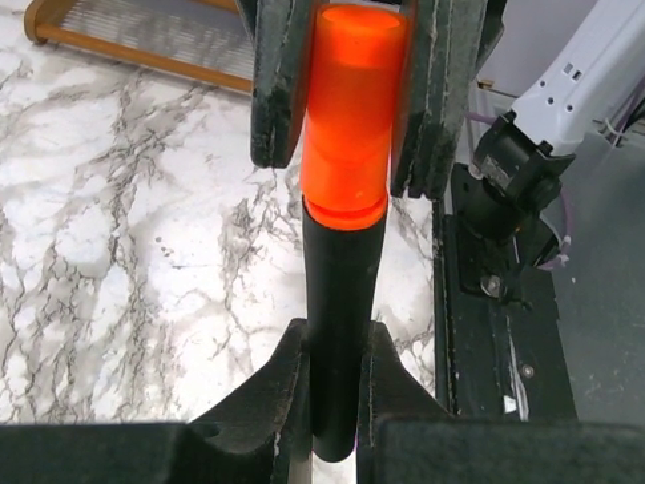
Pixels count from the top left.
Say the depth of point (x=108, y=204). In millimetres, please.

514 mm

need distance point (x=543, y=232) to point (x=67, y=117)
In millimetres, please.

551 mm

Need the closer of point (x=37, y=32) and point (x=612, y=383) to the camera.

point (x=612, y=383)

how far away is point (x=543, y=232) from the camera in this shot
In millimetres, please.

616 mm

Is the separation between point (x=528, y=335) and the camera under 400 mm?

no

